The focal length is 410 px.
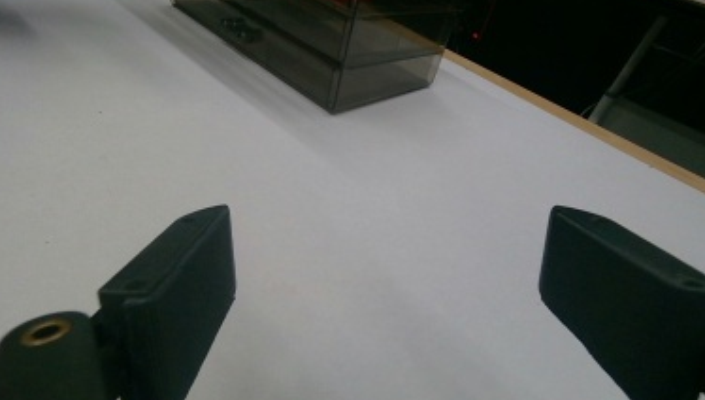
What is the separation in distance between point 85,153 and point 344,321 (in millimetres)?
160

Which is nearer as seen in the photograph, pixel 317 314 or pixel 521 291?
pixel 317 314

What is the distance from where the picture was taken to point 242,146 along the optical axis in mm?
246

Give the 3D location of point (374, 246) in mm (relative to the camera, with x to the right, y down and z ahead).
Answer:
(11, 23, 206)

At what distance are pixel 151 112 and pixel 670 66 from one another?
171.7 cm

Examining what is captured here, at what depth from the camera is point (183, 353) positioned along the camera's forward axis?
0.227 ft

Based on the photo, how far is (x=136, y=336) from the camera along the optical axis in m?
0.060

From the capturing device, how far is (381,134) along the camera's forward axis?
29.6cm

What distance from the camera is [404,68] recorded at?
1.103 ft

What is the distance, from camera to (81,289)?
0.152 metres

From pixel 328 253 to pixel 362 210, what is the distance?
41 millimetres

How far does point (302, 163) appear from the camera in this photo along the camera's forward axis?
24.7cm

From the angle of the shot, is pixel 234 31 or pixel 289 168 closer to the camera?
pixel 289 168

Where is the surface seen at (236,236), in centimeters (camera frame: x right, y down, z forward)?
(-5.4, 1.7, 19.0)

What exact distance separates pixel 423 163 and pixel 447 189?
28 mm

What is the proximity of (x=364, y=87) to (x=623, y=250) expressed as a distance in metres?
0.255

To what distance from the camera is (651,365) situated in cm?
7.1

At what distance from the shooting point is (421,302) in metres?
0.184

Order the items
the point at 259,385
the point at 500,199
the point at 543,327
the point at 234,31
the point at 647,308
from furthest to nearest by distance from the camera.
the point at 234,31
the point at 500,199
the point at 543,327
the point at 259,385
the point at 647,308

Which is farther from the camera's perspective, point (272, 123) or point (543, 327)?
point (272, 123)

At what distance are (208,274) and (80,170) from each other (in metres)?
0.163

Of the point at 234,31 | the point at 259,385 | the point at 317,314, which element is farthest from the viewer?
the point at 234,31

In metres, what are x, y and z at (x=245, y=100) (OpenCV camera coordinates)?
(-0.075, -0.070, 0.290)
